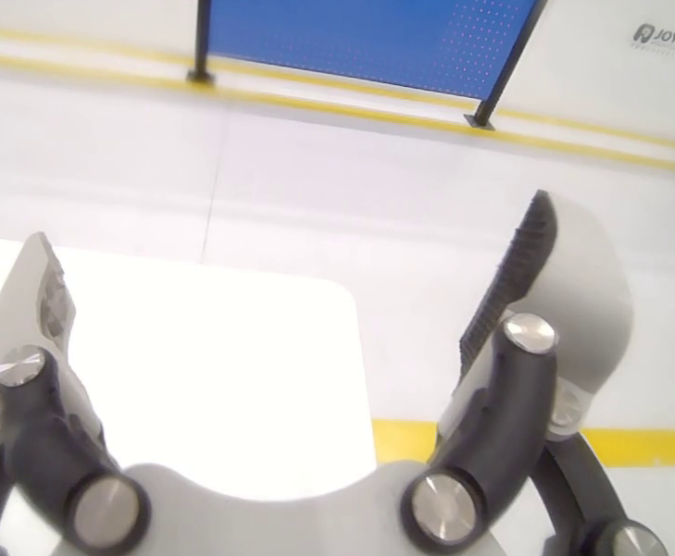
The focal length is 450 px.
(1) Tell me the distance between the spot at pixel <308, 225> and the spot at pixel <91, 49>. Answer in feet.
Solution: Measured in 3D, the distance from the spot at pixel <308, 225> to the spot at pixel <91, 49> is 4.5ft.
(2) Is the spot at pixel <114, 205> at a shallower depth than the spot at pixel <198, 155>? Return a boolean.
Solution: true
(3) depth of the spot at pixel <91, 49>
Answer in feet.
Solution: The z-distance from the camera to the spot at pixel <91, 49> is 5.9ft.
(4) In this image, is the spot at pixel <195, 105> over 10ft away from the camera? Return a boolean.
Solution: false
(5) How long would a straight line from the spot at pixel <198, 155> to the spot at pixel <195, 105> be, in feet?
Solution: The spot at pixel <195, 105> lies at a distance from the spot at pixel <198, 155> of about 1.1ft.
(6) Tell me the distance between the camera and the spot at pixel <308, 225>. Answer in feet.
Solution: The distance from the camera to the spot at pixel <308, 225> comes out to 4.8ft.
